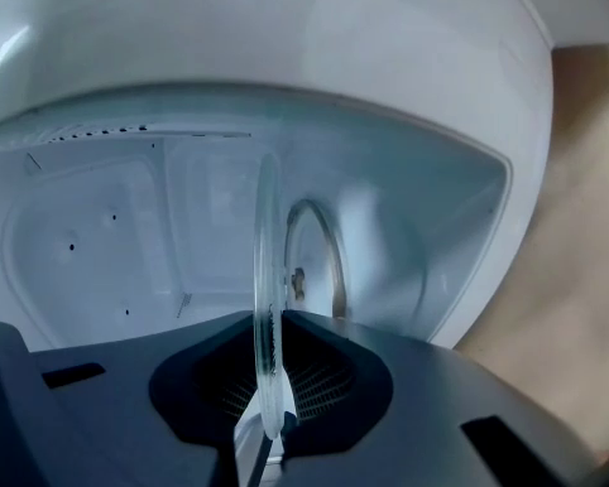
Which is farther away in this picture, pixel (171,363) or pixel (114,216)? pixel (114,216)
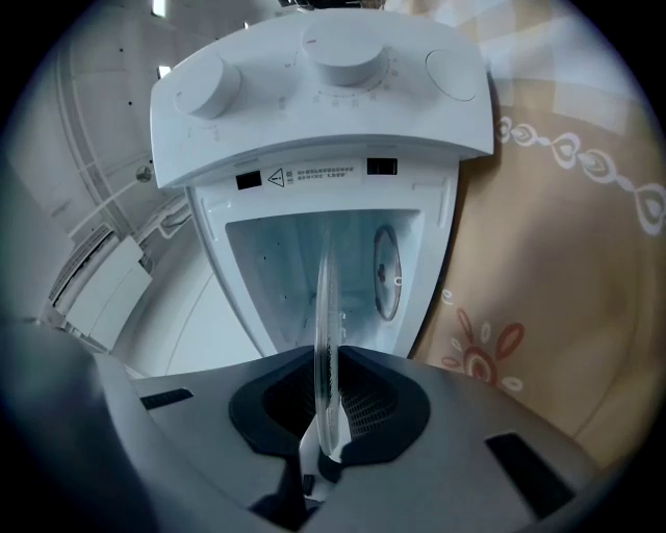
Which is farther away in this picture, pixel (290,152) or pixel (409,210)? pixel (409,210)
